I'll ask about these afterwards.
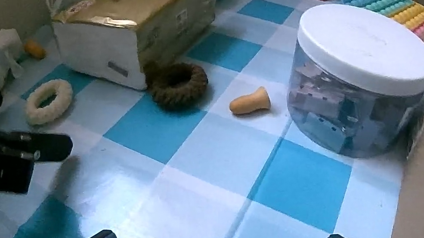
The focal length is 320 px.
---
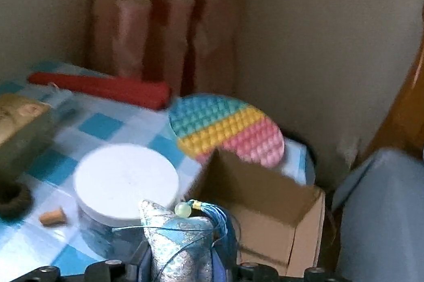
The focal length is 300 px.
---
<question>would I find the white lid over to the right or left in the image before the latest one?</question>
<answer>right</answer>
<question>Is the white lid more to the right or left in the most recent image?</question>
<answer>left</answer>
